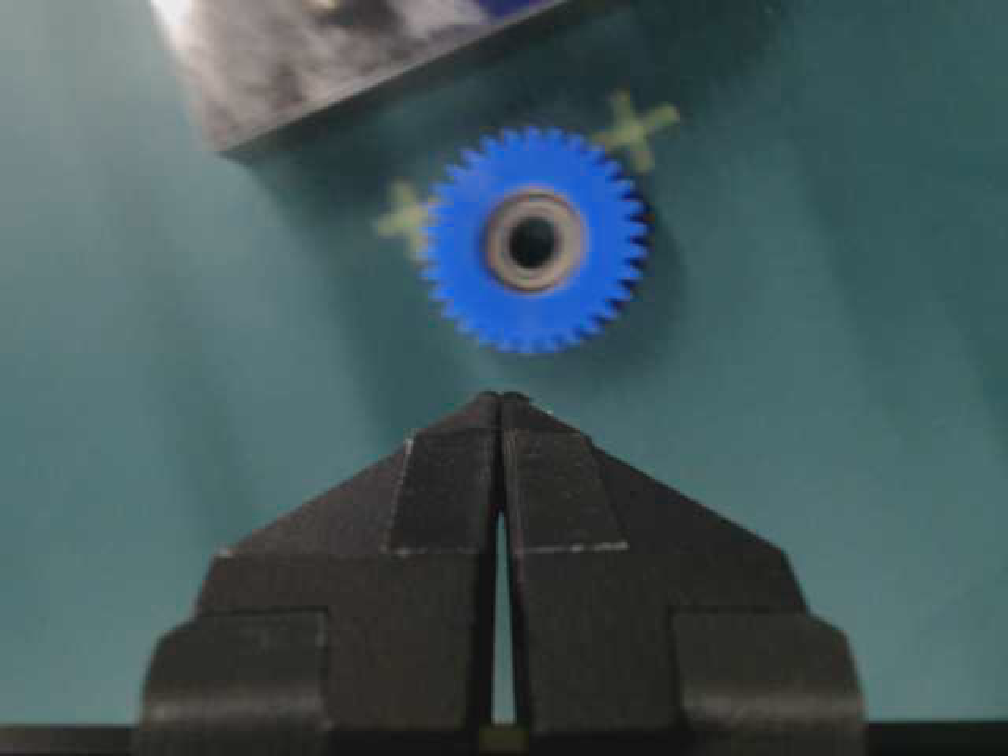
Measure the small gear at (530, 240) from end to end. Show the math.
Real size ≈ 6.1 cm
Opposite edges: (428, 233), (645, 249)
Size in the image = √((645 - 428)² + (249 - 233)²) = 218 px
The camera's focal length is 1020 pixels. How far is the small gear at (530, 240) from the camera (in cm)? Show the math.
Distance from the camera = focal length · real size / size in the image = 1020 · 6.1 / 218 = 28.5 cm
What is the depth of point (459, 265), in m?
0.288
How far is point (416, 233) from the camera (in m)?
0.309
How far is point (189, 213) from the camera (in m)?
0.319
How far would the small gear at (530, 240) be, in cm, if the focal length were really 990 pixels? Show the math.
Distance from the camera = focal length · real size / size in the image = 990 · 6.1 / 218 = 27.7 cm
